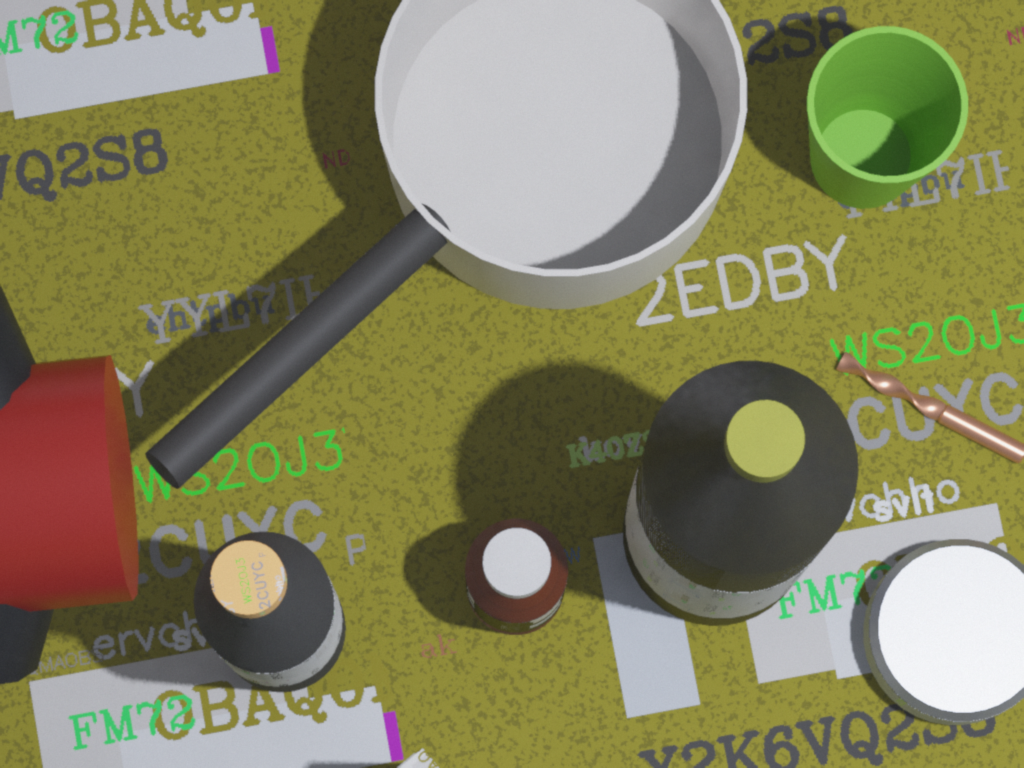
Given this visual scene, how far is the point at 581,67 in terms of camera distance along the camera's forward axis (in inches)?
65.59

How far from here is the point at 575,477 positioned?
163.8cm

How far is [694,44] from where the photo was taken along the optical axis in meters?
1.658

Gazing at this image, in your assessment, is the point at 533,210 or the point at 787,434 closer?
the point at 787,434

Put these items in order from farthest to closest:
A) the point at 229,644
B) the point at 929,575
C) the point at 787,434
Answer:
the point at 929,575
the point at 229,644
the point at 787,434

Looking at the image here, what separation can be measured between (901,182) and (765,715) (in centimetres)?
26.2

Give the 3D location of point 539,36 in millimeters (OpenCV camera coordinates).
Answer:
(13, -168, 1668)

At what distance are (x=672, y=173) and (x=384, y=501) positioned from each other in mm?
210

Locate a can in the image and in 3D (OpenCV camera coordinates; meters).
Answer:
(949, 632), at (0.202, 0.115, 1.592)

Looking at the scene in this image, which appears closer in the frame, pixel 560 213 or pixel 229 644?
pixel 229 644

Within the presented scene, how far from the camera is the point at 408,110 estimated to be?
5.453ft

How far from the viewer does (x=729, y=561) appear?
139.2cm

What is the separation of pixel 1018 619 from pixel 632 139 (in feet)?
0.968

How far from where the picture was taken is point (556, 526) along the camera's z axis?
1634 millimetres

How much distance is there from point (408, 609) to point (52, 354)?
0.210 meters

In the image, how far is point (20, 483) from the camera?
137.3 cm

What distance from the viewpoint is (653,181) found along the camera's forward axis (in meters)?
1.657

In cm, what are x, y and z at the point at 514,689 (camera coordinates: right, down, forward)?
(0.1, 14.4, 162.2)
